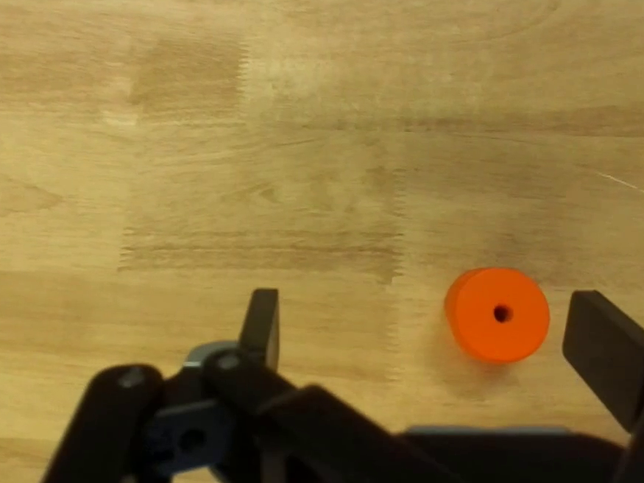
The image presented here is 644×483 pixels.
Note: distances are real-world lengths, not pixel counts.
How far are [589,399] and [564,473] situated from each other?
6.95 inches

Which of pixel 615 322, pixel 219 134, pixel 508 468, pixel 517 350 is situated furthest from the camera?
pixel 219 134

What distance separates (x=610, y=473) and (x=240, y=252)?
0.196 meters

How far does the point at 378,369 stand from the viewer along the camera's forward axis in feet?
0.805

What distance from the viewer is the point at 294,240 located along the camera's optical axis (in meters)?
0.259

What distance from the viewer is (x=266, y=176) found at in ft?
0.874

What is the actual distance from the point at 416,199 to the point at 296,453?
0.189 metres

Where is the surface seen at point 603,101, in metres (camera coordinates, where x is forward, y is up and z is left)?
(0.268, 0.069, -0.139)

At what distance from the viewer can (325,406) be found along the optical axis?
92mm

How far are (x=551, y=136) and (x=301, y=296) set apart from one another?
0.476ft

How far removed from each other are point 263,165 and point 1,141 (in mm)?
135

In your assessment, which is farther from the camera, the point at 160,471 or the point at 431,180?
the point at 431,180

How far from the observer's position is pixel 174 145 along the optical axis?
0.271 meters

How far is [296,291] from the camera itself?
0.254 metres

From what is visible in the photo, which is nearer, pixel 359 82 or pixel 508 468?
pixel 508 468

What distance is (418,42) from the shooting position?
0.278 meters

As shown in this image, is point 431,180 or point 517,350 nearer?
point 517,350

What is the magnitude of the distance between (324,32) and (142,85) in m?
0.098

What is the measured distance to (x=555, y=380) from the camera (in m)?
0.242

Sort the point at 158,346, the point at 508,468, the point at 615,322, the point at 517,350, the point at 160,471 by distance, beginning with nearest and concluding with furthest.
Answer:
the point at 508,468 < the point at 160,471 < the point at 615,322 < the point at 517,350 < the point at 158,346

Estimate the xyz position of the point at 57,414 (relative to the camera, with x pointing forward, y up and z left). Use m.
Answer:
(0.246, -0.079, 0.121)

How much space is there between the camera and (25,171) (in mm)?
271

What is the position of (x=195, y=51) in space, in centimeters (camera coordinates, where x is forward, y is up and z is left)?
(28.2, 9.9, 6.6)
